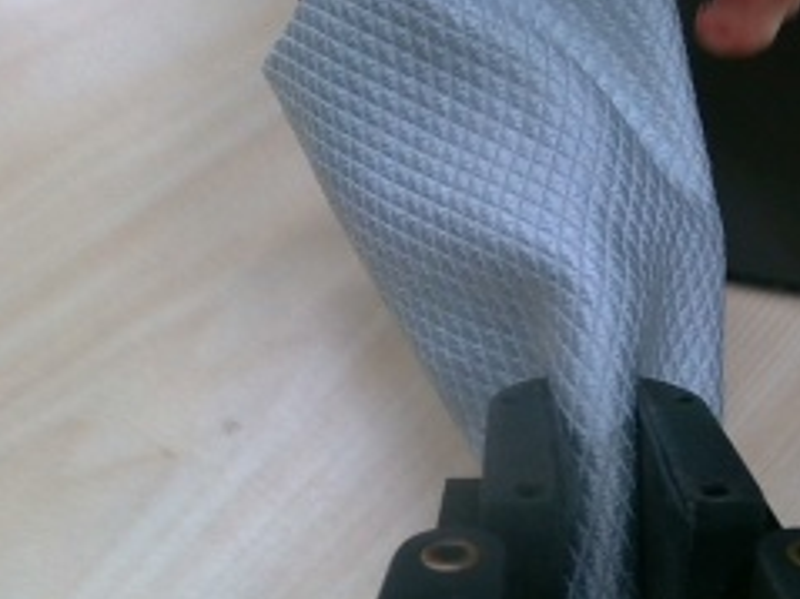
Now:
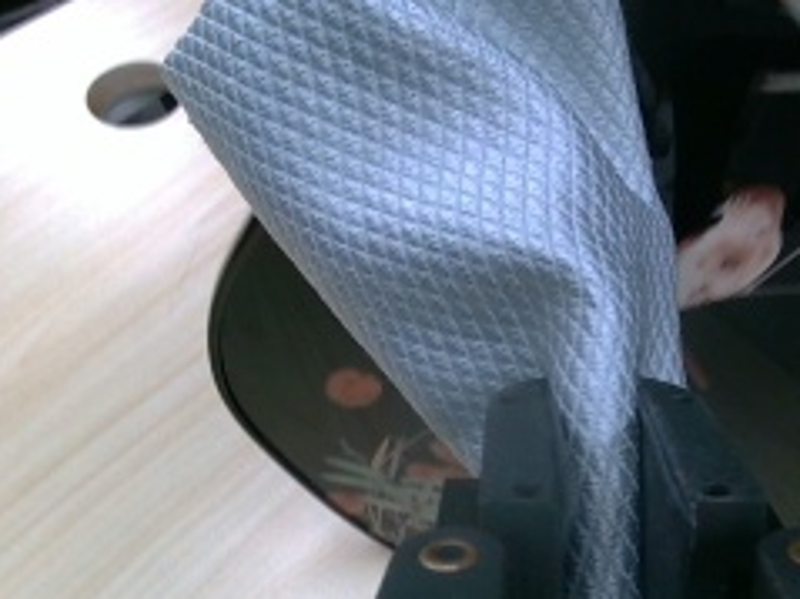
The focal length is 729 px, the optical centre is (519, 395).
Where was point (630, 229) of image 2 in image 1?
moved
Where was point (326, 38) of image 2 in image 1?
moved
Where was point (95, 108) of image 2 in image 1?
out of view
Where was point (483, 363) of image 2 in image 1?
moved
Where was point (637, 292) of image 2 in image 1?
moved
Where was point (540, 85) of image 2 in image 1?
moved
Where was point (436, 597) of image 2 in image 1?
on the gripper
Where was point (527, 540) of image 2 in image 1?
on the gripper
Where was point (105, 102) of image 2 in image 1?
out of view
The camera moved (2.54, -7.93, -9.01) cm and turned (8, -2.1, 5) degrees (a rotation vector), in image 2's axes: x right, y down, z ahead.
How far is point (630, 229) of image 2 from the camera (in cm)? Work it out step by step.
Same point in image 1: it moved, so can't triangulate
Depth by eye ≈ 9.8 cm
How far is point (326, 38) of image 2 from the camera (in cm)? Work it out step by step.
Same point in image 1: it moved, so can't triangulate
Depth by eye ≈ 8.6 cm
